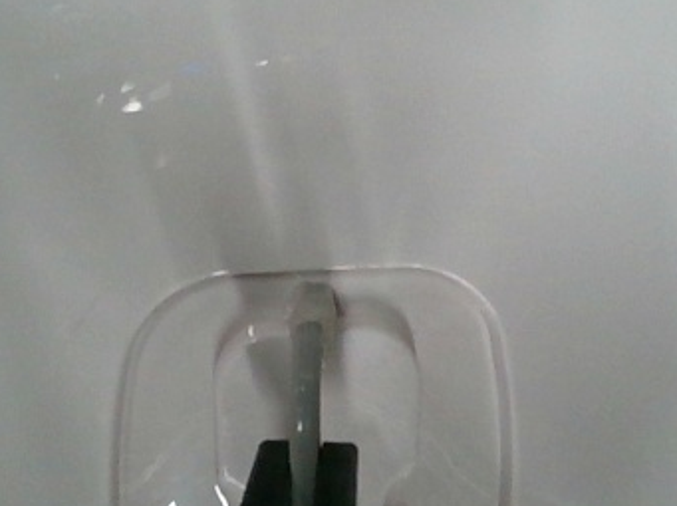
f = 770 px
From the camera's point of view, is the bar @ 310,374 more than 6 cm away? Yes.
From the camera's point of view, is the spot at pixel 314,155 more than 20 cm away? No.
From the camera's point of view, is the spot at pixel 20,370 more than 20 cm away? No.
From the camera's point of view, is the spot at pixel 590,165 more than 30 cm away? No.
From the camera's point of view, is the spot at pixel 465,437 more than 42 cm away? No.
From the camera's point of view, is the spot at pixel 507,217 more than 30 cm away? No.
